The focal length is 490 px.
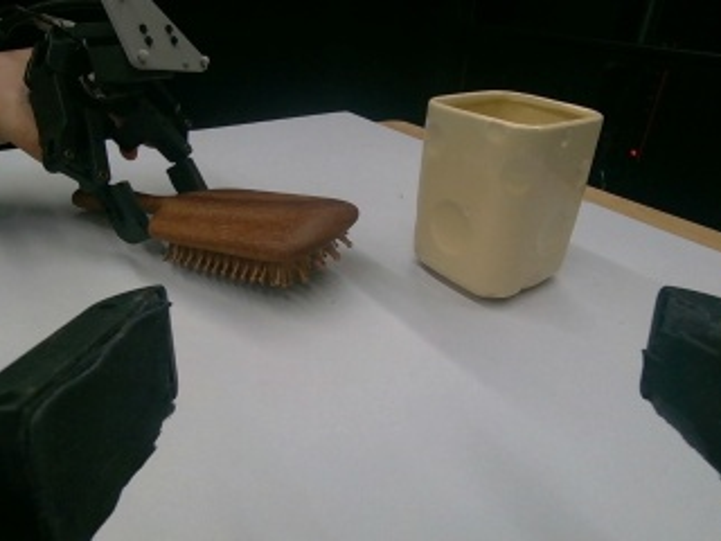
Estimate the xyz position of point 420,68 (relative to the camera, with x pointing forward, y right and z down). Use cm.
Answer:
(132.7, 16.3, -54.9)

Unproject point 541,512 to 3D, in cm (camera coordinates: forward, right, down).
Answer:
(18.0, 6.8, 9.0)

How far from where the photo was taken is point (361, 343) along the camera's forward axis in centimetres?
26.5

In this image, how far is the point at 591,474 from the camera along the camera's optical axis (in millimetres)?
196

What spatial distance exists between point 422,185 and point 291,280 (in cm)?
10.1

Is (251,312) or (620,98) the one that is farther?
(620,98)

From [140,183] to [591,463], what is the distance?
0.415m

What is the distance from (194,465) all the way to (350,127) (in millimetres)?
532

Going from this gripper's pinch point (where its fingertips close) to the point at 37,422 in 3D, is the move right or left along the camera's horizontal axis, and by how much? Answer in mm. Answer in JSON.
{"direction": "left", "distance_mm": 47}

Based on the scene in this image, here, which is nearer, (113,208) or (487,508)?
(487,508)

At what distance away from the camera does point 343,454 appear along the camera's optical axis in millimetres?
202

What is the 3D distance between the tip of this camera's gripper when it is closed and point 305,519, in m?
0.109

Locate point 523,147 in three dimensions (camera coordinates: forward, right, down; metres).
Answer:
(0.247, 0.083, -0.062)

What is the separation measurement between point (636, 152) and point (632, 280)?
1796 millimetres

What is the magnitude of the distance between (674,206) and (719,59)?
2.712 feet

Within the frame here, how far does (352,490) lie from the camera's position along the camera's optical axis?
187 mm

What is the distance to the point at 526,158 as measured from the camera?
0.820ft

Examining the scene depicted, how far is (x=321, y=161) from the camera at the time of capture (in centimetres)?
52.6

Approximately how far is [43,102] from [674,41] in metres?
1.806

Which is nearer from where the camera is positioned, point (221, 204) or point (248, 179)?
point (221, 204)

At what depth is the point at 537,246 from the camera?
11.33 inches

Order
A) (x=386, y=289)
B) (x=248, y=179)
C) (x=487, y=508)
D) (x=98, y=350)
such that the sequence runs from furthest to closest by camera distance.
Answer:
1. (x=248, y=179)
2. (x=386, y=289)
3. (x=487, y=508)
4. (x=98, y=350)

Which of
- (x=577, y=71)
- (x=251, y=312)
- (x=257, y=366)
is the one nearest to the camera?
(x=257, y=366)

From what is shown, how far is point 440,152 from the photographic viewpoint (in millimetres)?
284

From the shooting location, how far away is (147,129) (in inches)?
13.76

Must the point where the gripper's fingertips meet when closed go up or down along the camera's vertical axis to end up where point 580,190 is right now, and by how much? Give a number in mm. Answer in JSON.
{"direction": "up", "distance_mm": 54}

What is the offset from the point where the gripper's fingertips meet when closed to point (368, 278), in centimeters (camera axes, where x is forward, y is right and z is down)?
(21.2, -0.5, -0.1)
